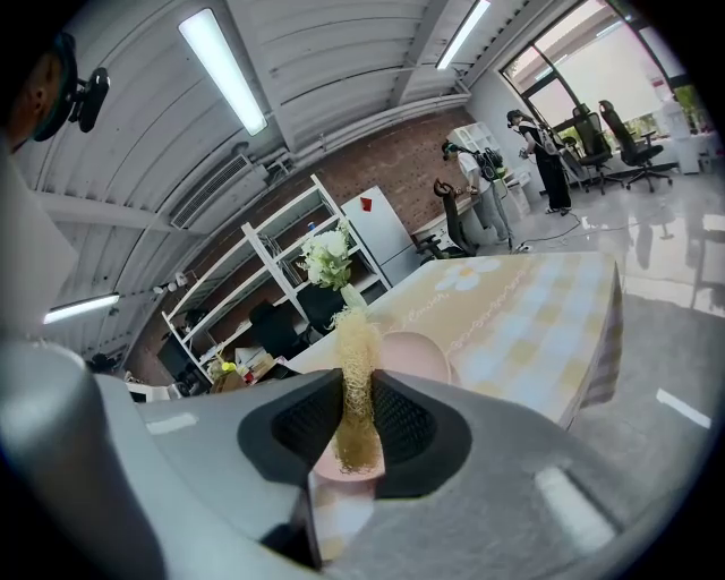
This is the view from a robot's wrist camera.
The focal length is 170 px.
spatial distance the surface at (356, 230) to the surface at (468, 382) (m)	1.9
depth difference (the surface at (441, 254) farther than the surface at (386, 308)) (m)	0.9
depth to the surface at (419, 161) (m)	2.4
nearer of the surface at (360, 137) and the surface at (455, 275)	surface at (455, 275)
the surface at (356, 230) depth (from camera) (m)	1.9
